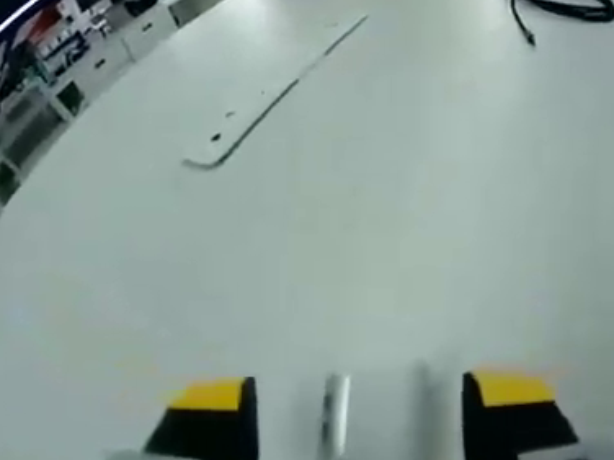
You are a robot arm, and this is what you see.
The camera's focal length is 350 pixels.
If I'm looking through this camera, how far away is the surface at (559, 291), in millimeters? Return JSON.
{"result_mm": 125}
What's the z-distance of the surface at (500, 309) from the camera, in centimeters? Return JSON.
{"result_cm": 13.3}
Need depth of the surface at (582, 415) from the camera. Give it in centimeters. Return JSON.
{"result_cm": 9.1}
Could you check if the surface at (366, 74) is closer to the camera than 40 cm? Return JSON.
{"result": true}
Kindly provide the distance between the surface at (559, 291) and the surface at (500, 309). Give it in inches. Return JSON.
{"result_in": 1.2}
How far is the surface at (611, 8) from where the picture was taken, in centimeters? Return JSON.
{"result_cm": 23.0}
